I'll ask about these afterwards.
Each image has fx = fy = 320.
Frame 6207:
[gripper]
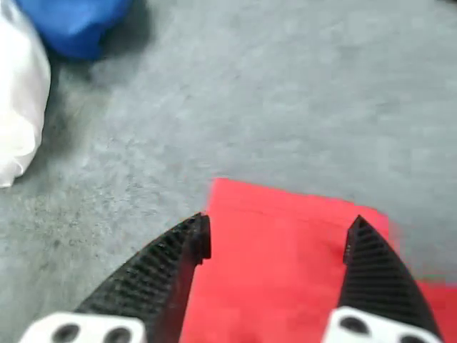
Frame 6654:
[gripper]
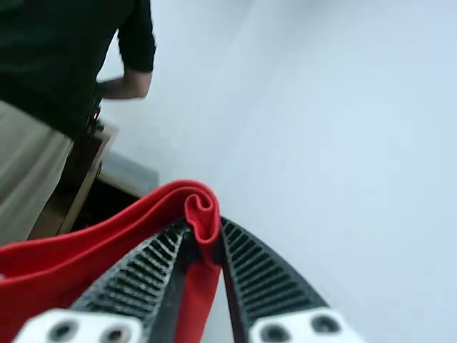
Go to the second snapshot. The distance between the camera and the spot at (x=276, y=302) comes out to 0.086m.
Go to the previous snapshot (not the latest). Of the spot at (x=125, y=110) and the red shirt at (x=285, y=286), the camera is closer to the red shirt at (x=285, y=286).
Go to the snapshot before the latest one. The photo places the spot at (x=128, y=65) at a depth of 0.240m.
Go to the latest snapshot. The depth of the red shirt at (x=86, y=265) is 0.133m.
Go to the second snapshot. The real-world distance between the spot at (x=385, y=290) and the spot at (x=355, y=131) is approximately 0.379m.
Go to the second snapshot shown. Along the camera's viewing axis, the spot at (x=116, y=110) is 1.512m out.
